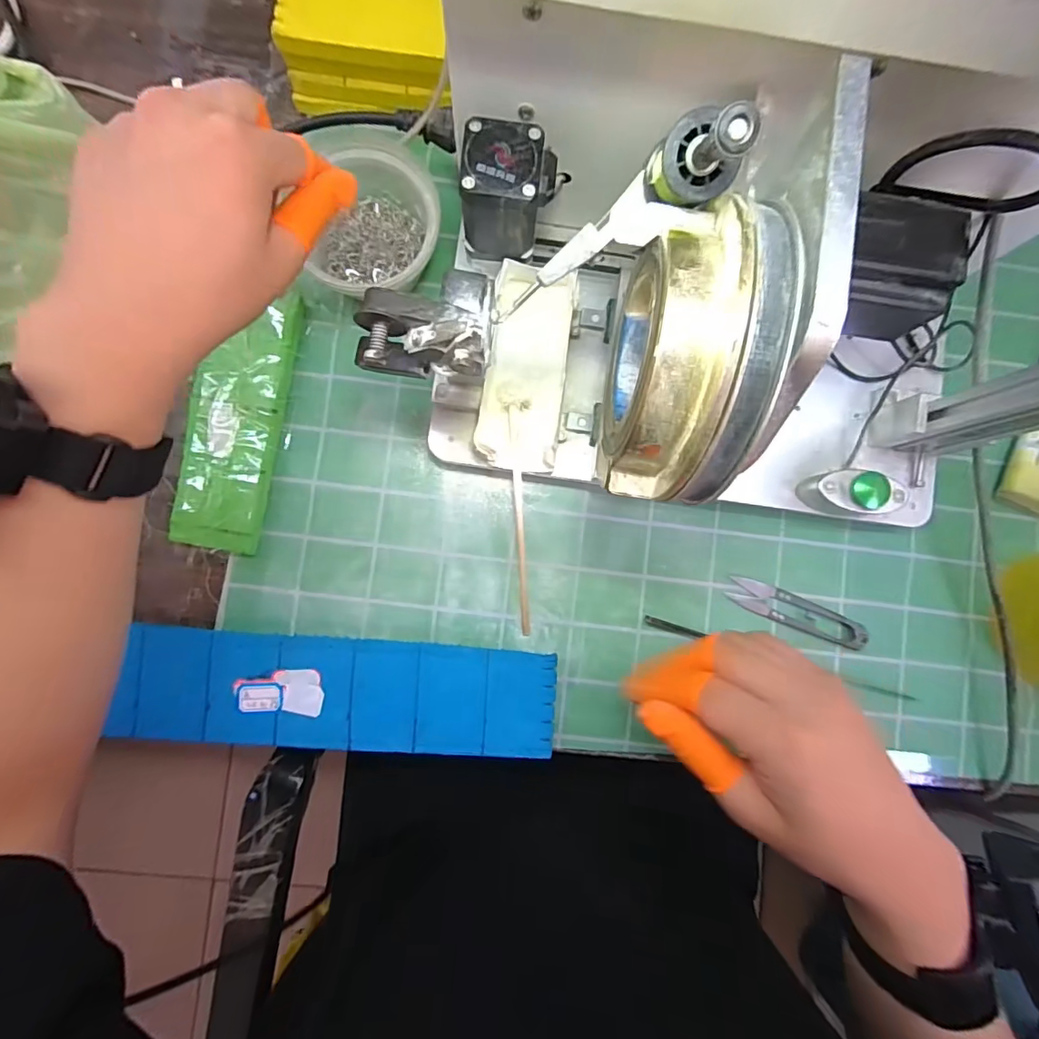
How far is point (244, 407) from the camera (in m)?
0.34
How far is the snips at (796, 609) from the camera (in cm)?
35.9
